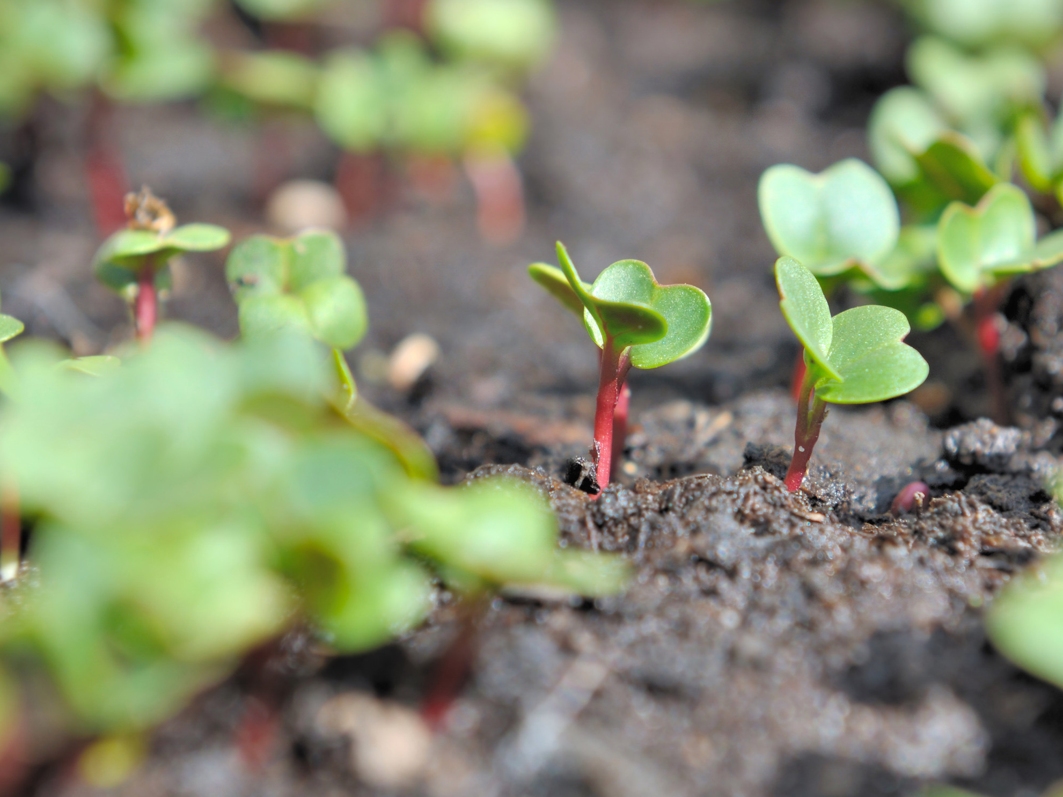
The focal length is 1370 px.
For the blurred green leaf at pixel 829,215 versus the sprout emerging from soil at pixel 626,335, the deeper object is the blurred green leaf.
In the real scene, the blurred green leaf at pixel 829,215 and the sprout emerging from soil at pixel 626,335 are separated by 3.8 cm, point to point.
